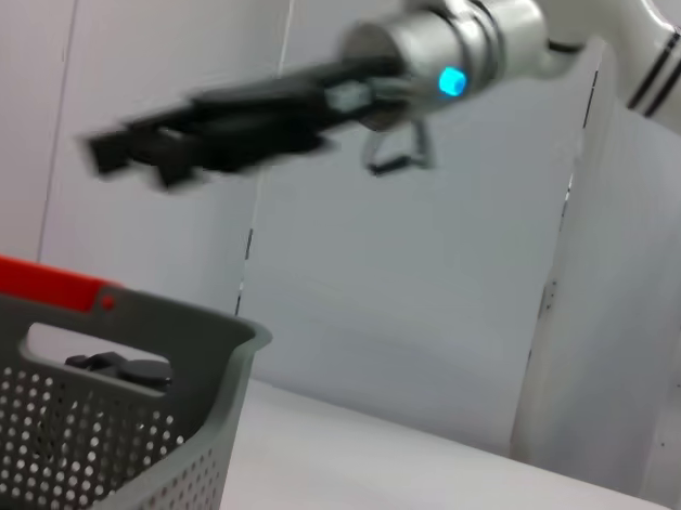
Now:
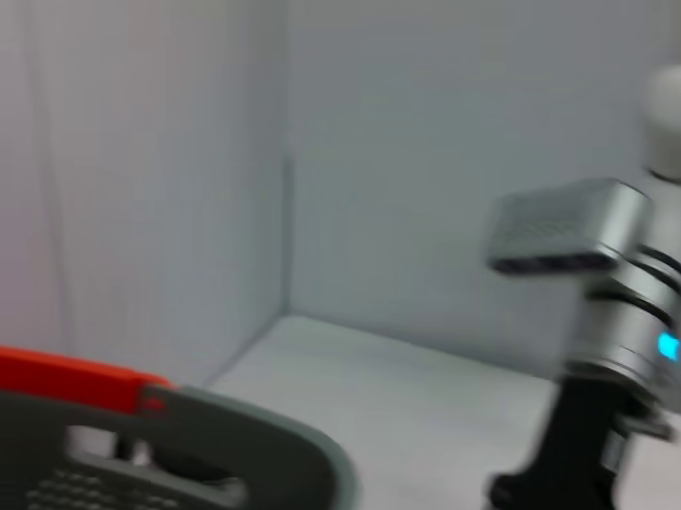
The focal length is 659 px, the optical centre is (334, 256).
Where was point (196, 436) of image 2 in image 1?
[139, 330]
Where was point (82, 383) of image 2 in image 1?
[48, 284]
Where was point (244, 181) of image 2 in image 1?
[204, 230]
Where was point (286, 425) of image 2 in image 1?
[217, 312]
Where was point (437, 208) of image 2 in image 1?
[372, 276]
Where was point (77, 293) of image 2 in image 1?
[47, 259]
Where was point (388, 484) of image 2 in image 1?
[304, 489]
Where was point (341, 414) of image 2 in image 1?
[267, 440]
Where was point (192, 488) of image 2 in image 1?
[126, 385]
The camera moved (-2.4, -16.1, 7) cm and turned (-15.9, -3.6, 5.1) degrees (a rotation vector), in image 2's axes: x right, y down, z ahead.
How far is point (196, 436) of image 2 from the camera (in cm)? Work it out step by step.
Same point in image 1: (139, 330)
Lens distortion: small
With the camera's turn undone = (139, 330) rotated by (15.9, 3.6, -5.1) degrees = (182, 161)
Parallax in y = 161 - 436 = -275 px
Pixels from centre = 161 - 256 = -95 px
Depth = (focal length * move down - pixels from centre * move ahead) / parallax = (659 * (-16.1) - (-95) * 7) / (-275) = (-10609.9 - (-665)) / (-275) = -9944.9 / (-275) = 36.2 cm
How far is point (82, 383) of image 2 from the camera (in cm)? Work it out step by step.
Same point in image 1: (48, 284)
Lens distortion: small
With the camera's turn undone = (48, 284) rotated by (15.9, 3.6, -5.1) degrees = (86, 124)
Parallax in y = 124 - 383 = -259 px
Pixels from centre = 124 - 256 = -132 px
Depth = (focal length * move down - pixels from centre * move ahead) / parallax = (659 * (-16.1) - (-132) * 7) / (-259) = (-10609.9 - (-924)) / (-259) = -9685.9 / (-259) = 37.4 cm
